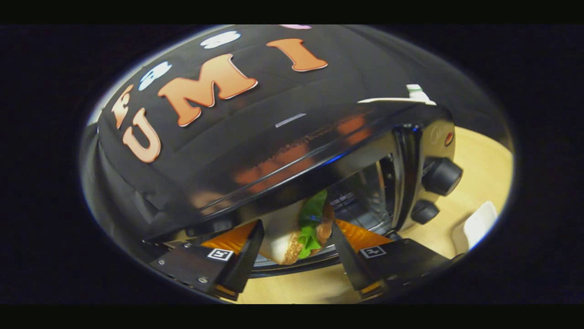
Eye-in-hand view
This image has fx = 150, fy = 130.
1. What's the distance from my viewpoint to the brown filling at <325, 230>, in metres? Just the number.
0.138
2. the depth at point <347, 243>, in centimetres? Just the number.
8.7
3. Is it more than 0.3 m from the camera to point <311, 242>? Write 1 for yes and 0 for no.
0
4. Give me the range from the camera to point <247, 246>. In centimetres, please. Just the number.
8.8
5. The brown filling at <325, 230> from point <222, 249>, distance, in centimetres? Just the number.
10.1
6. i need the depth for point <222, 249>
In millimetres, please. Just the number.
71
